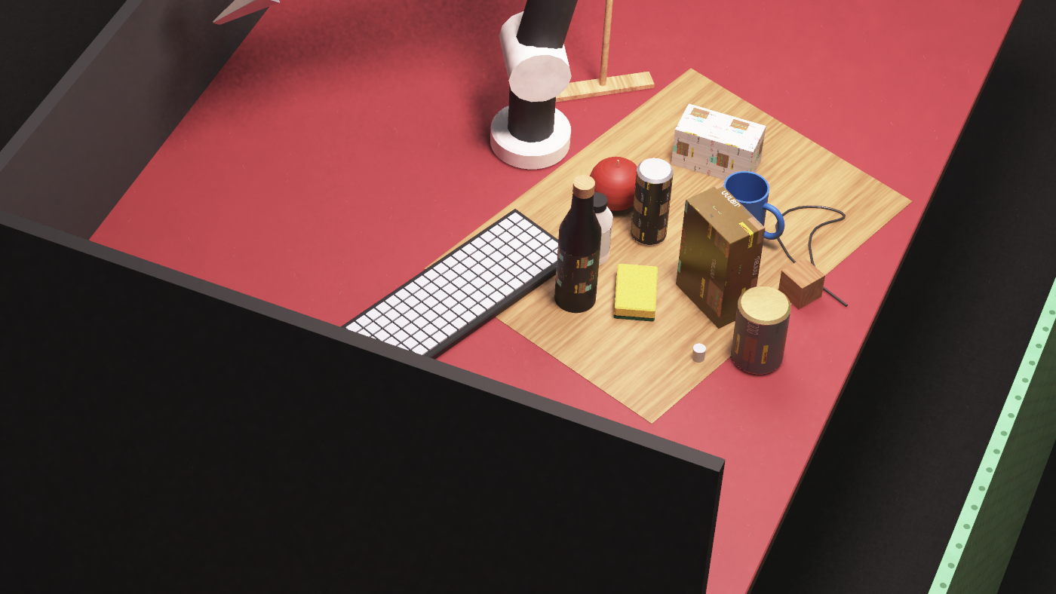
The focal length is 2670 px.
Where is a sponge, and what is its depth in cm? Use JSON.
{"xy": [636, 292], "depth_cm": 382.3}
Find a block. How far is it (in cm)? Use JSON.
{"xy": [802, 283], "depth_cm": 382.2}
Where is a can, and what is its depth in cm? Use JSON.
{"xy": [652, 201], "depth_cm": 385.4}
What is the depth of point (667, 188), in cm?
384.6
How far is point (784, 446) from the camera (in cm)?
366.7
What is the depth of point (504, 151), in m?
4.016
